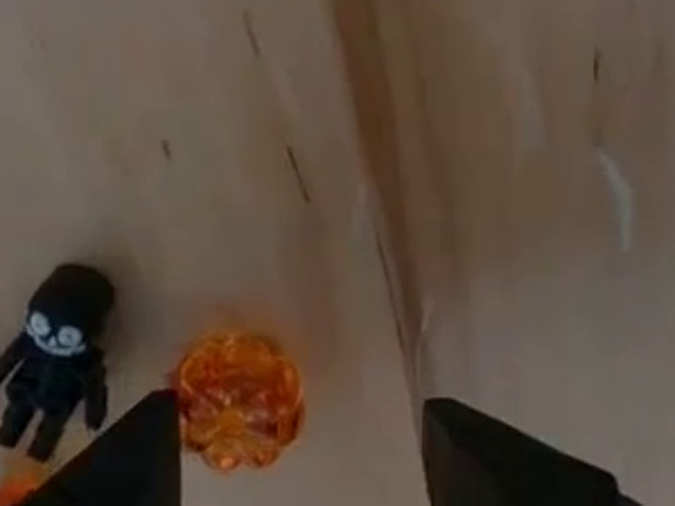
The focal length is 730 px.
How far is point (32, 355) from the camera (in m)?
0.113
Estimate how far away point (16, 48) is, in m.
0.097
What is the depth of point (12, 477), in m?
0.133
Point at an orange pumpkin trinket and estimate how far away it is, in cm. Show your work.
Pixel: (235, 396)
Edges: (230, 331), (246, 466)
Apparent size = sqrt((246 - 230)^2 + (466 - 331)^2) = 136 px
Real size ≈ 2.1 cm
Depth = focal length * real size / apparent size = 730 * 2.1 / 136 = 11.3 cm
